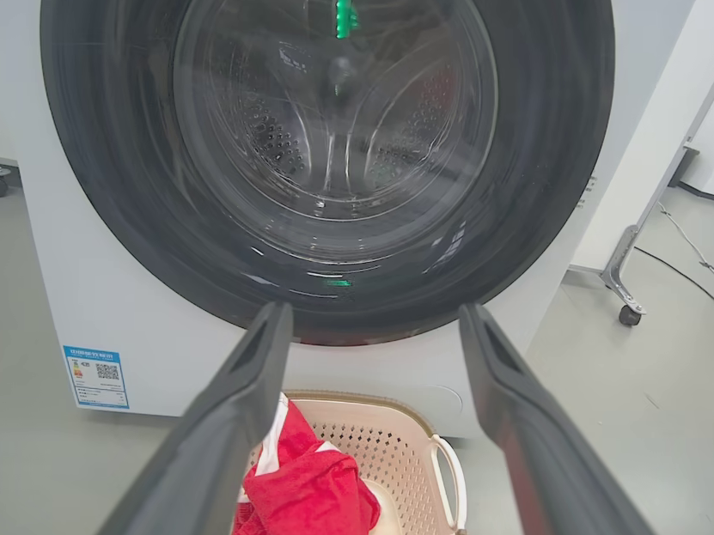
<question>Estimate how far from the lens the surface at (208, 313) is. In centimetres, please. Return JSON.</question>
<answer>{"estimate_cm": 47.7}</answer>
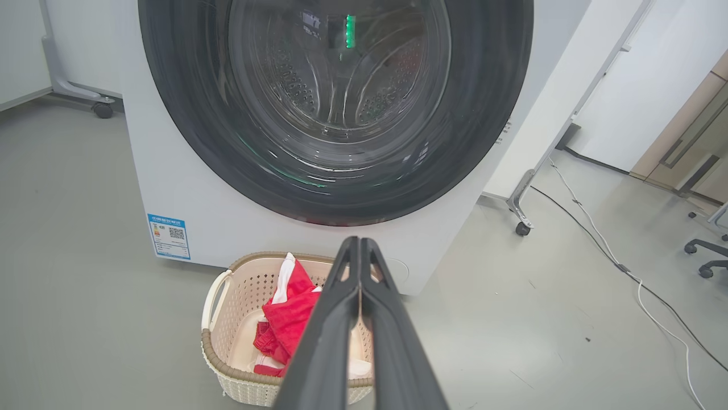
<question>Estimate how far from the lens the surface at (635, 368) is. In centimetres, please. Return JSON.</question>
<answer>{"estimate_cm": 61.2}</answer>
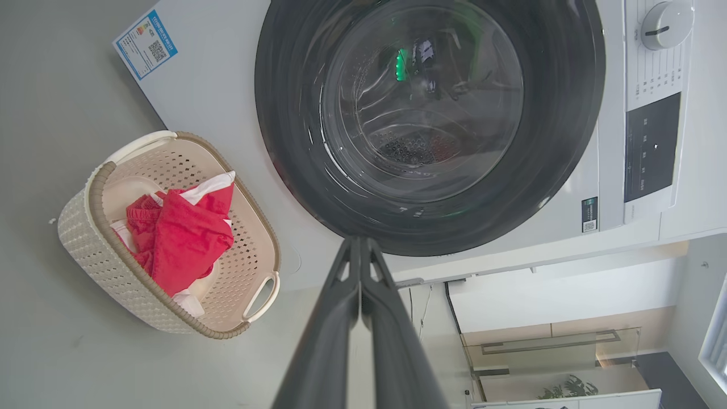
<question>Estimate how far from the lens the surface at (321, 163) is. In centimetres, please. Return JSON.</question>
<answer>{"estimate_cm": 43.4}</answer>
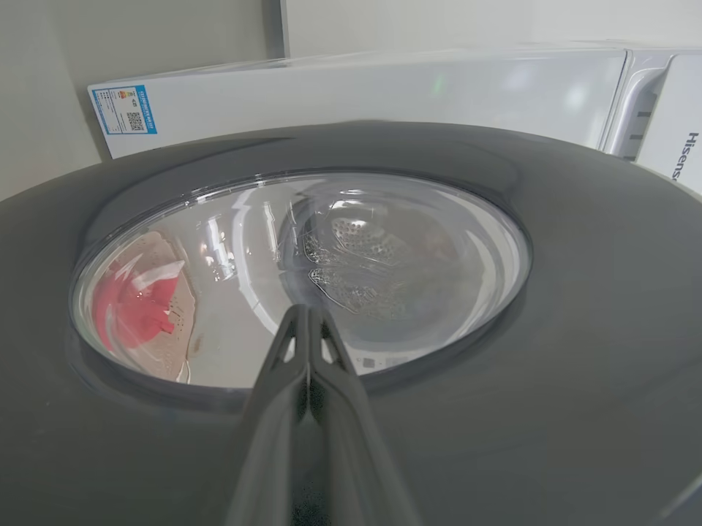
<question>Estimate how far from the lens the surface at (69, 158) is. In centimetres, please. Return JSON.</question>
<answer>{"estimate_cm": 48.4}</answer>
